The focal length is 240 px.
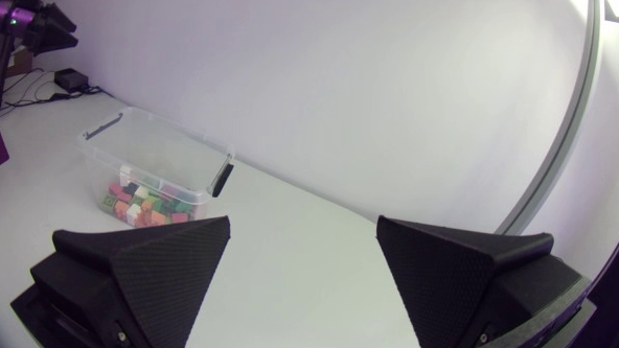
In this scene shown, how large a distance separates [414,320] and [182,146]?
0.50 m

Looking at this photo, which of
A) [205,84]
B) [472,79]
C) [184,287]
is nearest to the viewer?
[184,287]

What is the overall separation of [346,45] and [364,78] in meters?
0.10

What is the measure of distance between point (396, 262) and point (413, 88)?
0.62 meters

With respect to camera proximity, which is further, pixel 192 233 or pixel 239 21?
pixel 239 21

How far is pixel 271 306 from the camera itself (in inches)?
15.20

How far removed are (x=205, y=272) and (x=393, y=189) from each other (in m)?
0.72

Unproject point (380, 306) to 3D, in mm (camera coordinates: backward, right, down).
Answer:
(-468, 161, 306)

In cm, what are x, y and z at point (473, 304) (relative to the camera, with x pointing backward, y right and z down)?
(-4.2, 4.0, 3.3)

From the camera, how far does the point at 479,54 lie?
1.635ft

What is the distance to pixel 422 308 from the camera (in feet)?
0.21

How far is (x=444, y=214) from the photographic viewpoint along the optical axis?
74.5 centimetres

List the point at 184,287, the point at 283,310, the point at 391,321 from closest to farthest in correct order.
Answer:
the point at 184,287 < the point at 283,310 < the point at 391,321

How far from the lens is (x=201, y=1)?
1.760 ft

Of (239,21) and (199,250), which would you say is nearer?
(199,250)

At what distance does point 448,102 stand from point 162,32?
94.7 cm

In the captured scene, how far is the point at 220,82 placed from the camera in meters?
0.65

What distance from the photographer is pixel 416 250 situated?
0.236ft

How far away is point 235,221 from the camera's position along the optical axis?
1.740ft

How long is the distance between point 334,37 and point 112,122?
57.6 centimetres

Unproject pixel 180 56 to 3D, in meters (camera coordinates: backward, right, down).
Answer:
(-0.627, -0.424, -0.379)

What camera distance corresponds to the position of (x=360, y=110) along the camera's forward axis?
0.64m

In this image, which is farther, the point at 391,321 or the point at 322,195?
the point at 322,195
